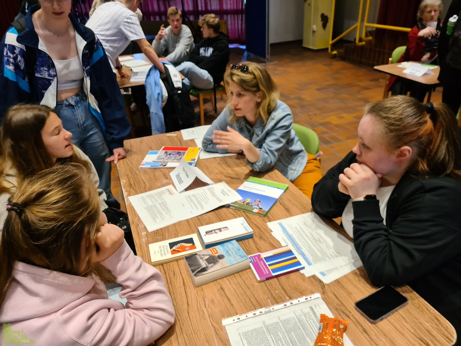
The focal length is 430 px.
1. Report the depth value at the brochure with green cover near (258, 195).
1.684 m.
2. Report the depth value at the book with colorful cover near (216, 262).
1.335 m.
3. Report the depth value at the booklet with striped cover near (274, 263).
1.346 m.
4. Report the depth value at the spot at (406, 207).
1.288 m.
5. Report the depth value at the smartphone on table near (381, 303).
1.203 m.
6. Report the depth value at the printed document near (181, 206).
1.650 m.
